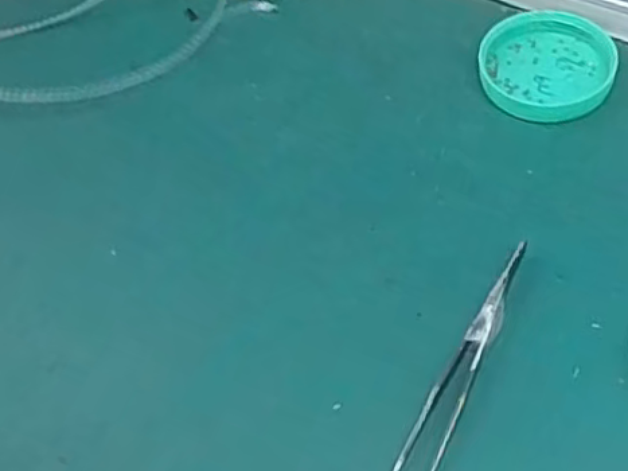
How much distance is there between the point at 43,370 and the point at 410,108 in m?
0.20

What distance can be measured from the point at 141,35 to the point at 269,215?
153mm

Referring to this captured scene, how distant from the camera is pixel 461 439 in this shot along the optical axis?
279mm

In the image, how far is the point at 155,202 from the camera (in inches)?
14.85

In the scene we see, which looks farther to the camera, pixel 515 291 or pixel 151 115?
pixel 151 115

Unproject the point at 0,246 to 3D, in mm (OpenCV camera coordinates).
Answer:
(-138, 5, 373)

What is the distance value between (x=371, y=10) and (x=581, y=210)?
180 millimetres

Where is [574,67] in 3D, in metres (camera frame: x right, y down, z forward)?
(0.132, -0.086, 0.380)

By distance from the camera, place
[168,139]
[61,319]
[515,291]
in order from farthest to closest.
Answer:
[168,139], [61,319], [515,291]

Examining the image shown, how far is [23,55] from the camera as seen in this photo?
0.46 metres

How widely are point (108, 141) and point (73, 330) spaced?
0.348 ft

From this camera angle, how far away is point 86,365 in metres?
0.33

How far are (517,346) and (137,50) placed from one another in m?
0.28

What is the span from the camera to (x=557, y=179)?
0.34 metres

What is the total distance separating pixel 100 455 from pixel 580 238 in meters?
0.21

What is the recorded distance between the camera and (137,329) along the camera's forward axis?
1.105ft

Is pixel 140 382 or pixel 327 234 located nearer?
pixel 140 382

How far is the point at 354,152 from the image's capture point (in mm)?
373

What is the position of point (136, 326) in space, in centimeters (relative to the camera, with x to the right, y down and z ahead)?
(-7.2, 3.8, 33.8)

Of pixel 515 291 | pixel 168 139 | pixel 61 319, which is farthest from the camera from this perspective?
pixel 168 139

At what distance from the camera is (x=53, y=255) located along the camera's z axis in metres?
0.37

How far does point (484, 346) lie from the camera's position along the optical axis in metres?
0.29

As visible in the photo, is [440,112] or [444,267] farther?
[440,112]
